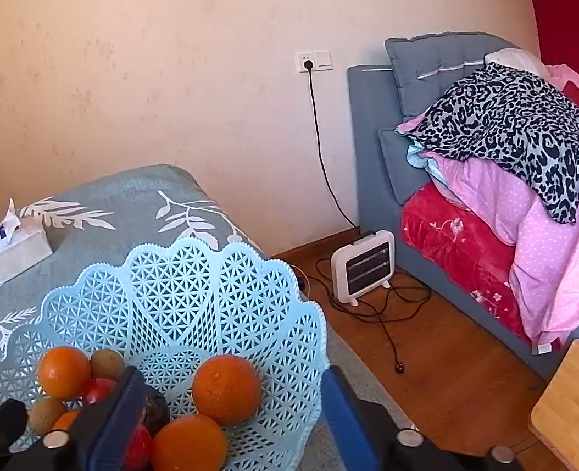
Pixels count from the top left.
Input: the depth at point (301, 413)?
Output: approx. 136 millimeters
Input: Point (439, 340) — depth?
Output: approx. 1140 millimeters
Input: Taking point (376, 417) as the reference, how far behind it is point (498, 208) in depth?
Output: approx. 887 millimeters
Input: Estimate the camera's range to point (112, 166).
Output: approx. 1078 millimeters
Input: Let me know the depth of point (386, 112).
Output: approx. 1404 millimeters
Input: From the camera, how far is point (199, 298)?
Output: approx. 233 millimeters
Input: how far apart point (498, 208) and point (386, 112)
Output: approx. 666 millimeters
